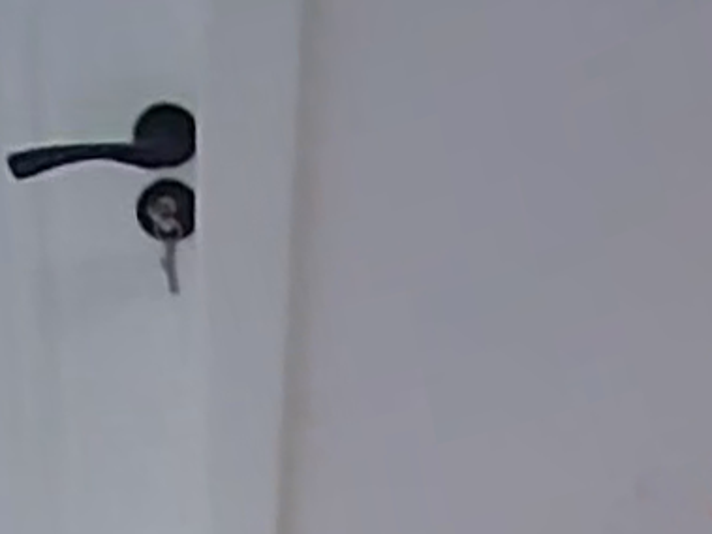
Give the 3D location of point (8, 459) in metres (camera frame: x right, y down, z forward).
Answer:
(-0.288, 0.160, 1.140)

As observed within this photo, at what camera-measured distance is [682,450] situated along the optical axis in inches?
47.98

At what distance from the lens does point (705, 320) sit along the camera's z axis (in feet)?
3.987

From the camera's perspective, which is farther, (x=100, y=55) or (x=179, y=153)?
(x=179, y=153)

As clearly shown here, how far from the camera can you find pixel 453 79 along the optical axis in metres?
0.952

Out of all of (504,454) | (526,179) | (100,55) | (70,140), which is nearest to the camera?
(100,55)

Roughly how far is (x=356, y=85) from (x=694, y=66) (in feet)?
0.844

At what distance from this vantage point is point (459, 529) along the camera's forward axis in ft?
3.853

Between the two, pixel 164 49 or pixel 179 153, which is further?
pixel 179 153

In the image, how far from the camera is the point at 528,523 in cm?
120.7

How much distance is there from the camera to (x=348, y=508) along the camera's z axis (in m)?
1.123

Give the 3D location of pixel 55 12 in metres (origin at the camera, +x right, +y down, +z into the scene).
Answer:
(-0.156, -0.133, 0.726)

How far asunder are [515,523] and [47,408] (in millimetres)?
405

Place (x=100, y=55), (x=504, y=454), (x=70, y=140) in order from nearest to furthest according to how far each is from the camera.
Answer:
(x=100, y=55), (x=70, y=140), (x=504, y=454)

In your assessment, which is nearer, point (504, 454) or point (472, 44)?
point (472, 44)

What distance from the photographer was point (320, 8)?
0.841 m

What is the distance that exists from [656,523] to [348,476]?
11.52 inches

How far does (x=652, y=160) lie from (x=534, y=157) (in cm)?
10.2

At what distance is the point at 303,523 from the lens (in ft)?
3.688

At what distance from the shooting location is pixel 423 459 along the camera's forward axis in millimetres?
1133

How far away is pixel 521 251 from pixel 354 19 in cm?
29.6

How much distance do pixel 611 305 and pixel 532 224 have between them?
11.0 cm

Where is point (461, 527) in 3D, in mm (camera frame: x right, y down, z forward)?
(86, 215, 1173)
